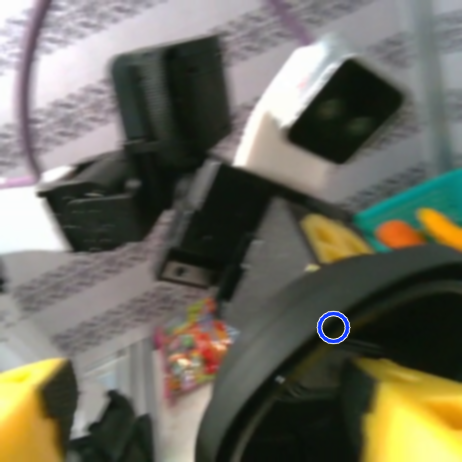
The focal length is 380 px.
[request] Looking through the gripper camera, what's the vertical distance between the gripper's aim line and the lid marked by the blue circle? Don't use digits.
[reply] Up: three centimetres
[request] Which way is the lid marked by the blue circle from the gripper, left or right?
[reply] Right
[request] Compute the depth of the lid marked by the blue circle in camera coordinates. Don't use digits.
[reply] Six centimetres
